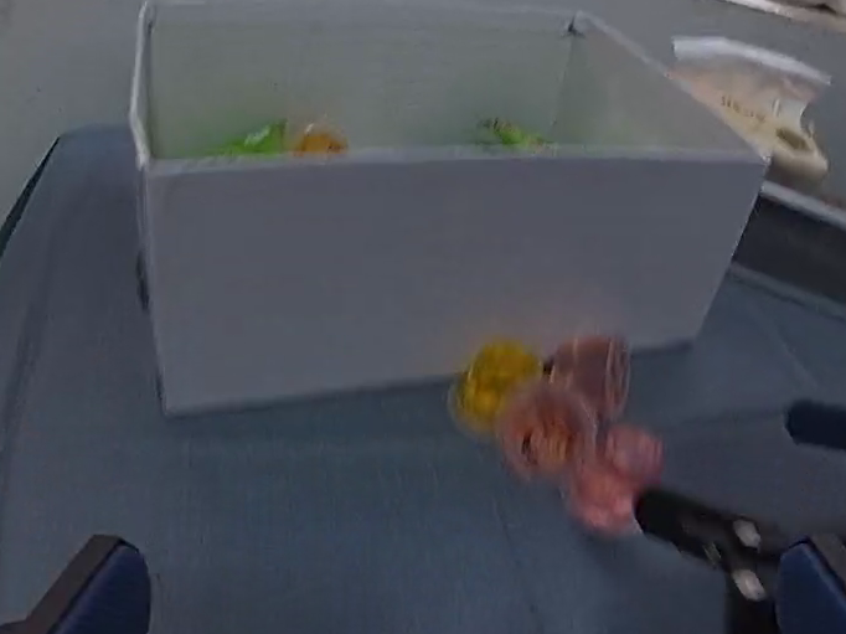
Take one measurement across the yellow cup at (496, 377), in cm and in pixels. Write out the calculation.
Real span ≈ 4.5 cm
Opposite edges: (460, 423), (523, 345)
Span in the image = √((523 − 460)² + (423 − 345)²) = 100 px
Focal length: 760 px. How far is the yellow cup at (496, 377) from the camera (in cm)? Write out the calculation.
Distance = focal length × real span ÷ span in the image = 760 × 4.5 ÷ 100 = 34.2 cm
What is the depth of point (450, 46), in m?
0.466
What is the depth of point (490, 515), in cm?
30.6
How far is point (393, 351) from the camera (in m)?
0.336
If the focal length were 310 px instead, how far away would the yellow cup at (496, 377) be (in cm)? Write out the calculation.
Distance = focal length × real span ÷ span in the image = 310 × 4.5 ÷ 100 = 13.9 cm
